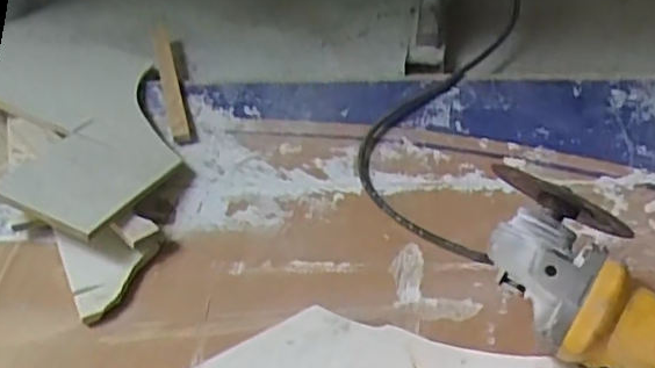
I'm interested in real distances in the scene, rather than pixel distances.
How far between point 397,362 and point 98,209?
10.05 inches

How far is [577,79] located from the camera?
0.72m

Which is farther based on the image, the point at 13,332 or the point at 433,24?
the point at 433,24

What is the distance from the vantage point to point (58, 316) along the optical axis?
56.0 centimetres

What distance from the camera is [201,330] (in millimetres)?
555

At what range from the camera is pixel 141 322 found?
1.836 feet

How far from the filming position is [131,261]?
1.932ft

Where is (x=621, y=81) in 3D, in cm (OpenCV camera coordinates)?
(28.0, -9.7, 71.3)

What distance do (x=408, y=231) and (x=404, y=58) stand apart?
241 millimetres

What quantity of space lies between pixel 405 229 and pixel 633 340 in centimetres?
21.0

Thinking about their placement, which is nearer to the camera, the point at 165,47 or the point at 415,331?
the point at 415,331

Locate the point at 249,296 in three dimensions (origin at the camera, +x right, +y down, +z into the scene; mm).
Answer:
(-59, 85, 574)

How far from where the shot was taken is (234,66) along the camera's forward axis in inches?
31.07

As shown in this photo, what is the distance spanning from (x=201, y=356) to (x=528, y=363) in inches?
8.95

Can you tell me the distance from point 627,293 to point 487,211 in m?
0.18

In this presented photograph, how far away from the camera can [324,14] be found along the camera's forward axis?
882 mm

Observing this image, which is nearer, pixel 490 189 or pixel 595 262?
pixel 595 262

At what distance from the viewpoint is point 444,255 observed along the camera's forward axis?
590mm

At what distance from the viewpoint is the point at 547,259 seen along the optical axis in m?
0.47

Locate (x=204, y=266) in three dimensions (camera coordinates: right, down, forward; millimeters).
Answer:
(-96, 65, 599)

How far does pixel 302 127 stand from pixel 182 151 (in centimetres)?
11.1

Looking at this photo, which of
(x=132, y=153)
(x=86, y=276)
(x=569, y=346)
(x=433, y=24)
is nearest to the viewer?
(x=569, y=346)

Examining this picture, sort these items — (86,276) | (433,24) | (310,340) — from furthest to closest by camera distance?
1. (433,24)
2. (86,276)
3. (310,340)
